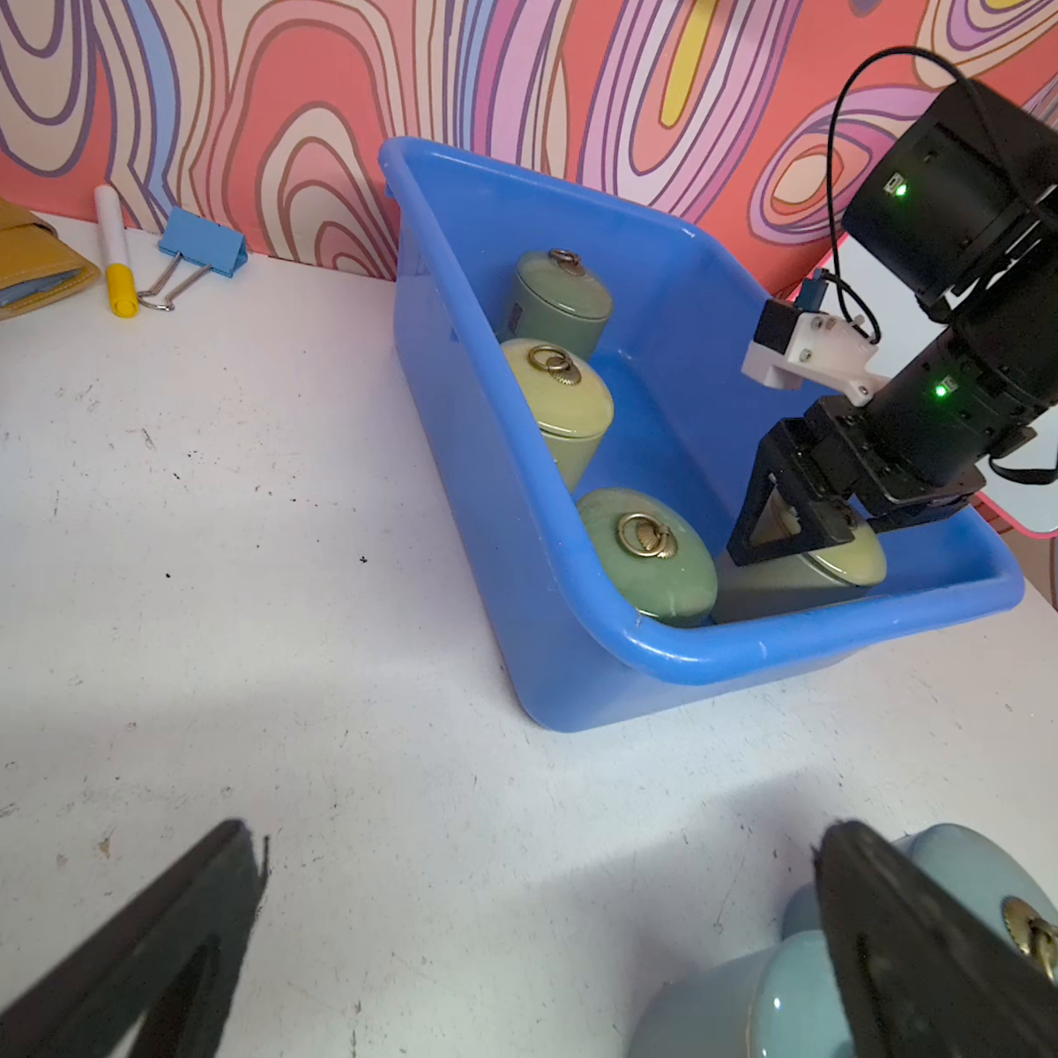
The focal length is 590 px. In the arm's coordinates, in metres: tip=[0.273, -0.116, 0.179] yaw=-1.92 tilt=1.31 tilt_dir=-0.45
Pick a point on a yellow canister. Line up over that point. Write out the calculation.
Yellow canister: at (565, 391)
Where the gripper would land: (359, 1038)
Offset right in the picture ≈ 0.041 m
Offset up in the picture ≈ 0.252 m
Picture right, in the arm's axes = (cos(yaw), sin(yaw)) = (cos(-1.92), sin(-1.92)) = (-0.342, -0.940)
Picture up, in the arm's axes = (-sin(yaw), cos(yaw)) = (0.940, -0.342)
Move = offset right · picture right + offset up · picture up = 0.041 · (-0.342, -0.940) + 0.252 · (0.940, -0.342) = (0.223, -0.125) m
Target = tip + move = (0.273, -0.116) + (0.223, -0.125) = (0.496, -0.241) m
Length of the move = √(0.223² + (-0.125)²) = 0.256 m
Lined up already (within 0.02 m)? 0.256 ≥ 0.02, so no
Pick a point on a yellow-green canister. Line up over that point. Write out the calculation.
Yellow-green canister: at (560, 310)
Where the gripper would land: (359, 1038)
Offset right in the picture ≈ 0.046 m
Offset up in the picture ≈ 0.369 m
Picture right, in the arm's axes = (cos(yaw), sin(yaw)) = (cos(-1.92), sin(-1.92)) = (-0.342, -0.940)
Picture up, in the arm's axes = (-sin(yaw), cos(yaw)) = (0.940, -0.342)
Move = offset right · picture right + offset up · picture up = 0.046 · (-0.342, -0.940) + 0.369 · (0.940, -0.342) = (0.331, -0.169) m
Target = tip + move = (0.273, -0.116) + (0.331, -0.169) = (0.604, -0.285) m
Length of the move = √(0.331² + (-0.169)²) = 0.372 m
Lined up already (within 0.02 m)? 0.372 ≥ 0.02, so no
